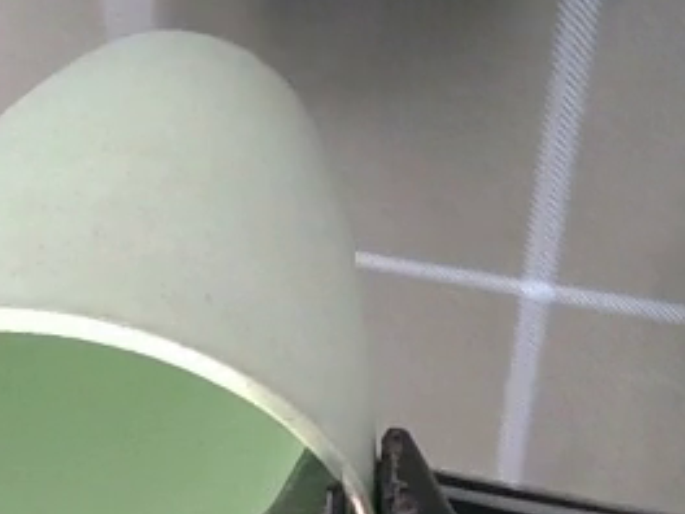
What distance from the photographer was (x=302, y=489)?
11.6 cm

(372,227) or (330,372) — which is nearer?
(330,372)

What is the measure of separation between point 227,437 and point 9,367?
3.7 cm

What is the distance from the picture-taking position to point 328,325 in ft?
0.414

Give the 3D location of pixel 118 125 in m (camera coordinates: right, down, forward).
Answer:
(-0.029, -0.017, 0.136)

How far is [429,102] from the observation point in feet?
0.780

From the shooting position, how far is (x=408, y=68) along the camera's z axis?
235mm

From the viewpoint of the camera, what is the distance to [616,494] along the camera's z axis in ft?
0.936

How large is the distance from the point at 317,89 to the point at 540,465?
125 millimetres

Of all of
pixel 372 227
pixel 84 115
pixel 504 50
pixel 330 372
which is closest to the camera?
pixel 330 372

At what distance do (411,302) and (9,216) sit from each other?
0.164 m

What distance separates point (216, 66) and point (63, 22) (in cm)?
10.9

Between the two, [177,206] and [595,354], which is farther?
[595,354]

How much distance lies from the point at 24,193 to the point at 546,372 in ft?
0.587

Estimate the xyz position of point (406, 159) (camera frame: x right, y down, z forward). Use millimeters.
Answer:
(16, -23, 248)

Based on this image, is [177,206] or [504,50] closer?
[177,206]

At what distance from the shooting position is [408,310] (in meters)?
0.271

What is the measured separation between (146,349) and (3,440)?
6.7cm

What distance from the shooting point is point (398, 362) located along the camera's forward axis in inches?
11.09

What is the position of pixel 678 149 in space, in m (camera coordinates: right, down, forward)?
(0.075, -0.024, 0.226)

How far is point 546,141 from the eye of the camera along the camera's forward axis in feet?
0.769

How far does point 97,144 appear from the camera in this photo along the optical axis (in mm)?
131

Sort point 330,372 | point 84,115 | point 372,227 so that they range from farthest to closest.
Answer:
point 372,227, point 84,115, point 330,372
